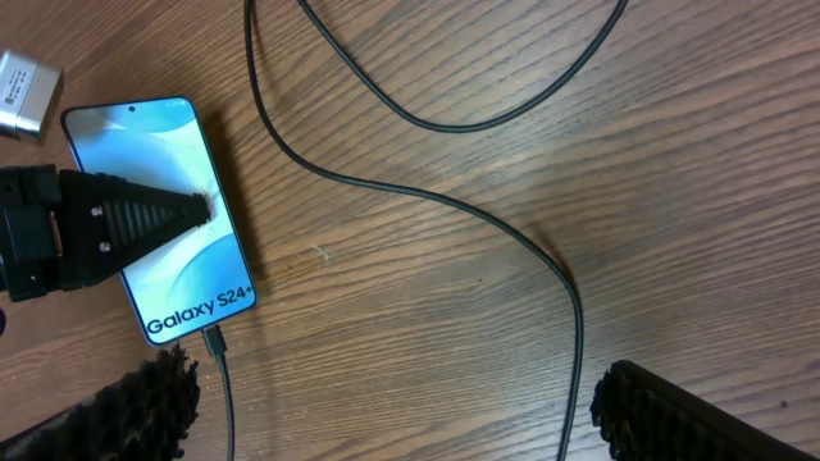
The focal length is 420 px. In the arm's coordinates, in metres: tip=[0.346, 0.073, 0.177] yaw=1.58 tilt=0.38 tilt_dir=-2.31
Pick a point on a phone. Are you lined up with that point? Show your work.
Phone: pixel (137, 141)
Where the gripper would land: (488, 236)
Gap right in the picture ≈ -0.219 m
Gap up in the picture ≈ 0.059 m
Picture right, in the arm's axes = (cos(yaw), sin(yaw)) = (cos(1.58), sin(1.58)) = (-0.009, 1.000)
Picture up, in the arm's axes = (-sin(yaw), cos(yaw)) = (-1.000, -0.009)
Move = gap right * picture right + gap up * picture up = -0.219 * (-0.009, 1.000) + 0.059 * (-1.000, -0.009) = (-0.057, -0.220) m
New position = tip + move = (0.346, 0.073) + (-0.057, -0.220) = (0.289, -0.147) m
Length of the move = sqrt((-0.057)^2 + (-0.220)^2) = 0.227 m
Lined up (within 0.02 m)? 0.227 >= 0.02, so no
